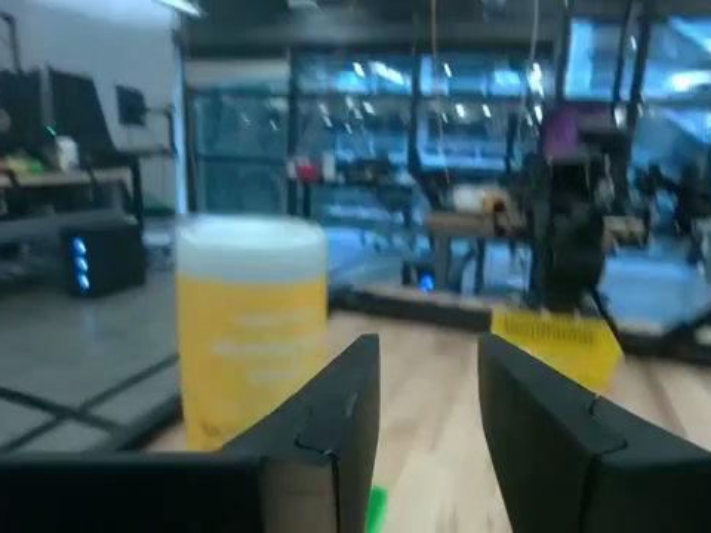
Q: Which of the two, the spot at 462,268 or the spot at 528,51, is further from the camera?
(1) the spot at 528,51 (2) the spot at 462,268
A: 1
Q: Is the spot at 400,67 farther from the camera than the spot at 22,327, or is it the other way around?
(1) the spot at 400,67 (2) the spot at 22,327
A: 1
Q: Which one is less deep in the scene, the spot at 203,141 or the spot at 655,68?
(1) the spot at 655,68 (2) the spot at 203,141
A: 1
Q: What's the depth to the spot at 646,240?
(1) 77cm (2) 51cm
A: 2
